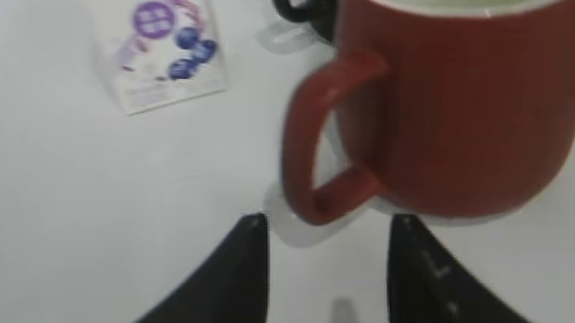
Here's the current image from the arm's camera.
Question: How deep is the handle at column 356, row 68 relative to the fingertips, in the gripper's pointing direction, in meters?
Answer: I'd say 0.057 meters.

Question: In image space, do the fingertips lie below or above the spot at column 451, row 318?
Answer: In the photo, the fingertips are above the spot at column 451, row 318.

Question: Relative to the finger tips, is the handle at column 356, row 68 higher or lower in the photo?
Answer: The handle at column 356, row 68 is higher in the photo.

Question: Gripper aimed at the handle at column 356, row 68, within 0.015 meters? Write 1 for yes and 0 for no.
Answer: 0

